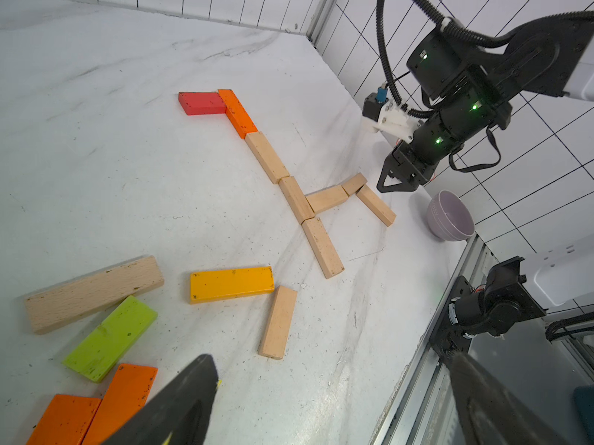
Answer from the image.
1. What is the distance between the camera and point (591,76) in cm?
20.7
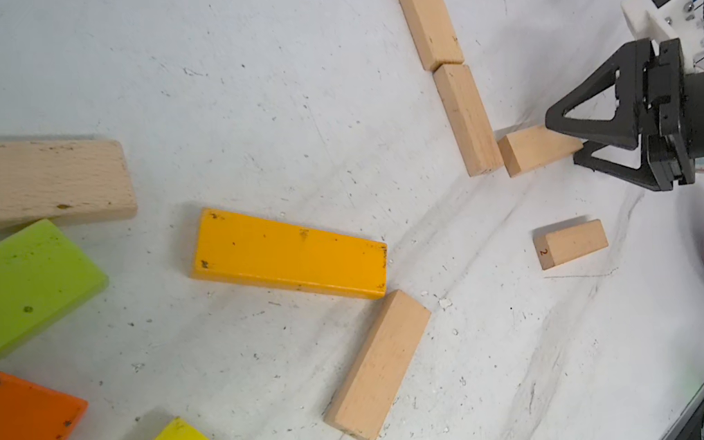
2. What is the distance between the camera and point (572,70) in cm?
43.0
